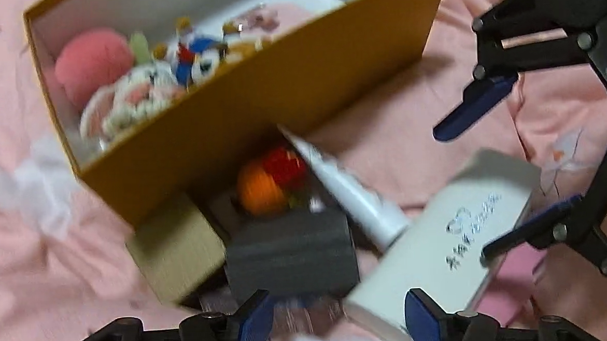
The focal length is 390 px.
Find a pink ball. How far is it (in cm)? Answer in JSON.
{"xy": [92, 65], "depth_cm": 25.8}
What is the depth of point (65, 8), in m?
0.25
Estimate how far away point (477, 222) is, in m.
0.21
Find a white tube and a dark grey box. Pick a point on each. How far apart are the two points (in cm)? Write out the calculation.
White tube: at (350, 192), depth ~ 23.5 cm
Dark grey box: at (293, 259), depth ~ 20.6 cm
Gap in the image plane ~ 4.9 cm
Depth gap = 23.5 - 20.6 = 2.9 cm
Straight-line distance = sqrt(gap in the image plane**2 + depth gap**2) = sqrt(4.9**2 + 2.9**2) = 5.7 cm
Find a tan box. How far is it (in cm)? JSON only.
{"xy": [179, 249], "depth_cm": 22.9}
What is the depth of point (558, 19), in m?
0.14
